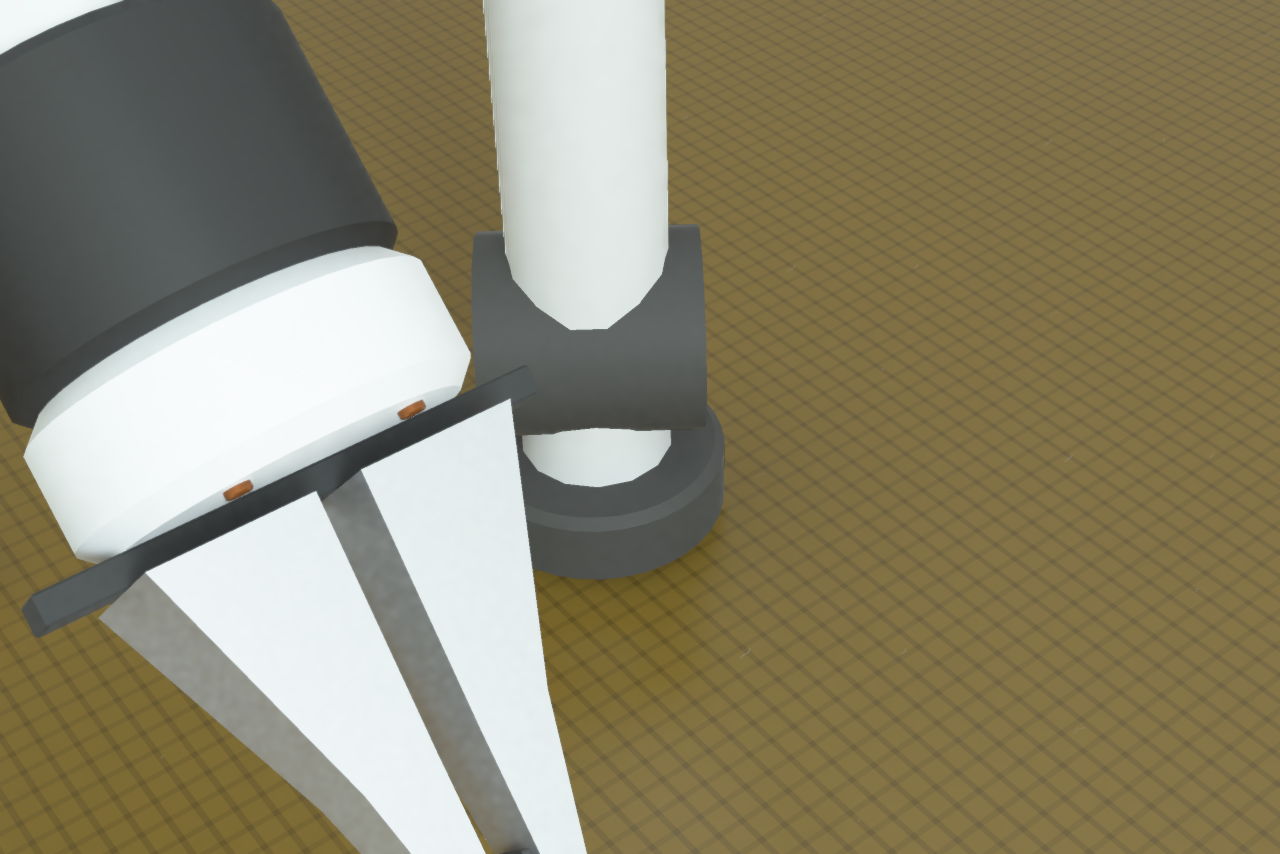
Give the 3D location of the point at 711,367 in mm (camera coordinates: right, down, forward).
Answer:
(34, -28, 881)

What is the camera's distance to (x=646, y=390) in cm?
72.3

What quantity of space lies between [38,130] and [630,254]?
413 millimetres

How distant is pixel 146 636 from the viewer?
0.32 metres

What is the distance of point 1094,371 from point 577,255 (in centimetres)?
29.9

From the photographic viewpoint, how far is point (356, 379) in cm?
29.8

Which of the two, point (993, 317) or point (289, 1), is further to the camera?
point (289, 1)

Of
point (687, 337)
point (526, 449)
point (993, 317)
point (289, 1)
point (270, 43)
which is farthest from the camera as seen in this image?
point (289, 1)

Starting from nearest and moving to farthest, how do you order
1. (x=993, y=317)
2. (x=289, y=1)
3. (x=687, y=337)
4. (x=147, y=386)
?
1. (x=147, y=386)
2. (x=687, y=337)
3. (x=993, y=317)
4. (x=289, y=1)

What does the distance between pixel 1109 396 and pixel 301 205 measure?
0.62 m

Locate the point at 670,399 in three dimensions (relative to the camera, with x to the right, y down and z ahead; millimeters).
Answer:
(12, -11, 727)

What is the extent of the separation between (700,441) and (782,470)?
54 millimetres

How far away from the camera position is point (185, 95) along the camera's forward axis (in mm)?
299

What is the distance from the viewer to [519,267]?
71.0 centimetres

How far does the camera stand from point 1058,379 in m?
0.87

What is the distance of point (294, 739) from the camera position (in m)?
0.31

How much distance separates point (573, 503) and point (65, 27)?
0.48 m

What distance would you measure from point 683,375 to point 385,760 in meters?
0.42

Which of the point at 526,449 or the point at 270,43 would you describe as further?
the point at 526,449

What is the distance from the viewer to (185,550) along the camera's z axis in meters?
0.31

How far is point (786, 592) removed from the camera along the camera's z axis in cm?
76.7

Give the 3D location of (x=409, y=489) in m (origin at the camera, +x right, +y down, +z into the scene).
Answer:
(-0.039, 0.011, 0.319)

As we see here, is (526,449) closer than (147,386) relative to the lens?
No
